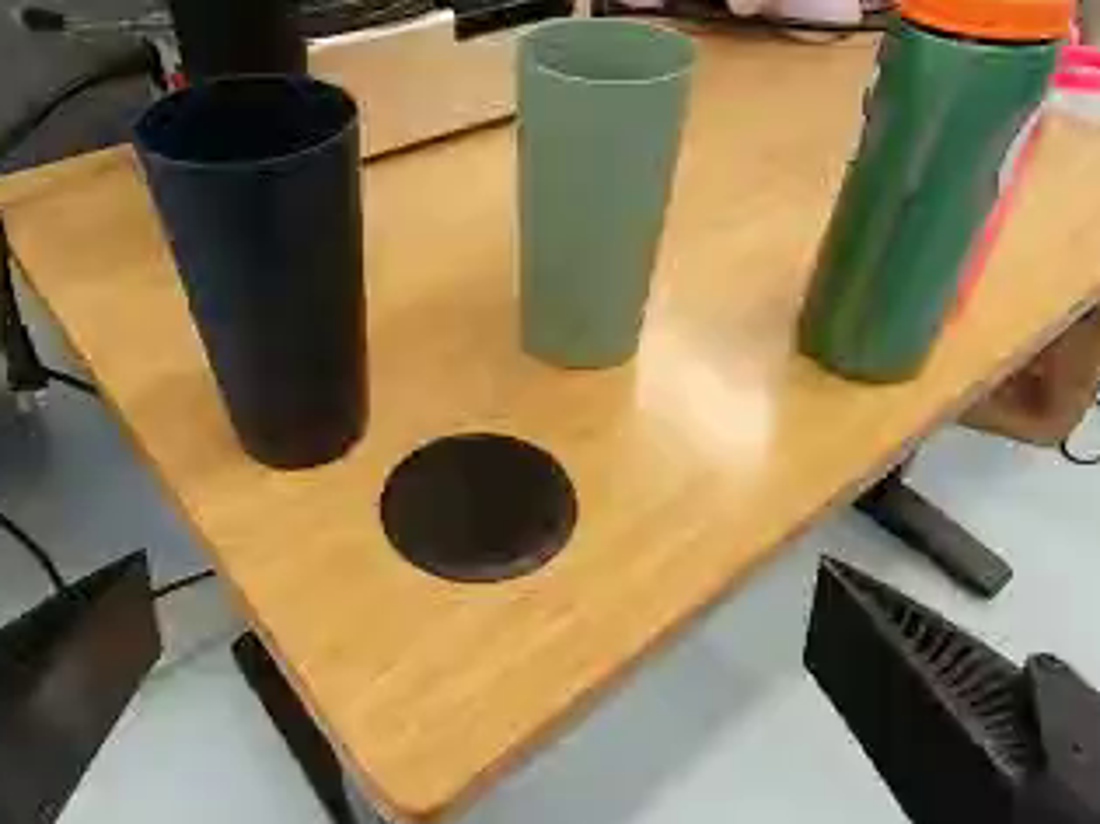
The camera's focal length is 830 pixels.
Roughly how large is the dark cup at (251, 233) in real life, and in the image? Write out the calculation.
Real size ≈ 17.2 cm
Edges: (245, 77), (260, 457)
Size in pixels = √((260 − 245)² + (457 − 77)²) = 380 px
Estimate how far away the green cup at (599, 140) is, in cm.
42.6
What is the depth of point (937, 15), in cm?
34.9
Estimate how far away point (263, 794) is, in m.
0.924
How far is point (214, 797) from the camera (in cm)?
91.9
